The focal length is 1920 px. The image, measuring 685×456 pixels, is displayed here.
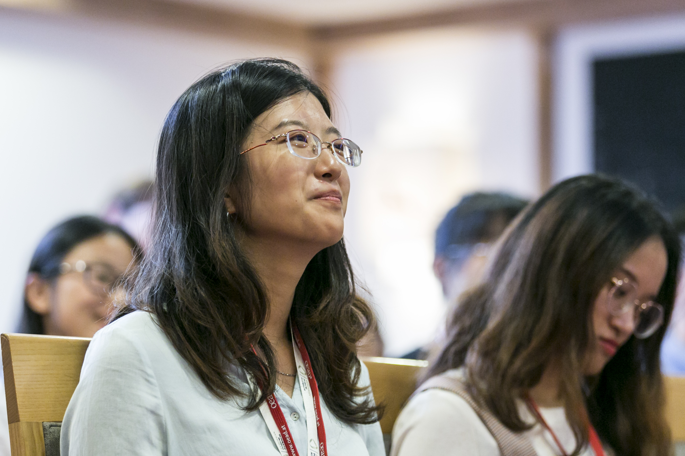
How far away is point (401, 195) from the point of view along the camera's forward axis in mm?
11235

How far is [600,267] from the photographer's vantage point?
4012 millimetres

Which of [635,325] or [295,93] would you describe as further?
[635,325]

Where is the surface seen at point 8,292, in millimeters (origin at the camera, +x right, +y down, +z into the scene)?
(-1629, 314, 9334)

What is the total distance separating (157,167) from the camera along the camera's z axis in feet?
10.3

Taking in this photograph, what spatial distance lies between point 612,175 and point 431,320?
5.76m

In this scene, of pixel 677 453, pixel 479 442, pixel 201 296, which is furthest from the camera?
pixel 677 453

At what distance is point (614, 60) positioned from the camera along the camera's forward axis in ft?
33.6

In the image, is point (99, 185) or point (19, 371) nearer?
point (19, 371)

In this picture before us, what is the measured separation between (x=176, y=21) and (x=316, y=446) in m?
7.70

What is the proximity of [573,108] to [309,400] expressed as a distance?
7.46 meters

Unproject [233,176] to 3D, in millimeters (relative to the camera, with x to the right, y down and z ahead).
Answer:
(-169, -81, 2985)

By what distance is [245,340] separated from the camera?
9.69ft

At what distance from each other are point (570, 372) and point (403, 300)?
6935mm

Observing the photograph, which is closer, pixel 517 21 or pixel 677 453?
pixel 677 453

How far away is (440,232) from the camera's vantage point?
240 inches

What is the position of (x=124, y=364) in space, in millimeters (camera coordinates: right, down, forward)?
(-310, 194, 2726)

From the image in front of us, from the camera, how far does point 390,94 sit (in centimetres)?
1151

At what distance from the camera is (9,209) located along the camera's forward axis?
30.8 ft

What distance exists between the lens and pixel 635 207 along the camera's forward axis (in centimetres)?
417

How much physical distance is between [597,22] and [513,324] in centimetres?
636

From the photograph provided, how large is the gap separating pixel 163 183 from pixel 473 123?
7.97 m

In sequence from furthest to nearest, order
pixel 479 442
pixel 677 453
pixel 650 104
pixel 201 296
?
pixel 650 104, pixel 677 453, pixel 479 442, pixel 201 296
